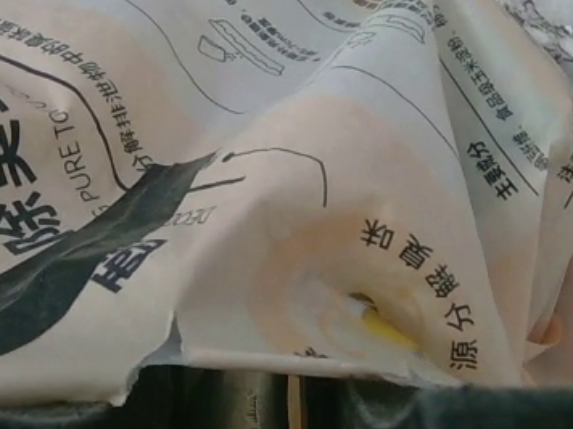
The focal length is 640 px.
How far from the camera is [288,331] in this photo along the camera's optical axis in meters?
0.079

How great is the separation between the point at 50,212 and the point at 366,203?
60 mm

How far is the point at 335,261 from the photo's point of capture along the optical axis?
94mm

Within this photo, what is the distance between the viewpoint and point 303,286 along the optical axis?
89 mm

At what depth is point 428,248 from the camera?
0.100m

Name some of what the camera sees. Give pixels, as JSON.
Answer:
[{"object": "bag", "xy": [248, 172]}]

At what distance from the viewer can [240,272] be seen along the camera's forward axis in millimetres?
83

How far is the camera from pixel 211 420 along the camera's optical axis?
0.077 metres

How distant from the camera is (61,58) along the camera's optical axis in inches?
5.24

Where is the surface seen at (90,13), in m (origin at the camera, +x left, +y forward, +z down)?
(0.046, 0.146, -0.047)

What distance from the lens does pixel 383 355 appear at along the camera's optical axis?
0.271 ft

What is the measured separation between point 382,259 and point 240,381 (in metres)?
0.030

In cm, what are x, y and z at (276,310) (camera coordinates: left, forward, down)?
(0.1, 8.1, 1.2)
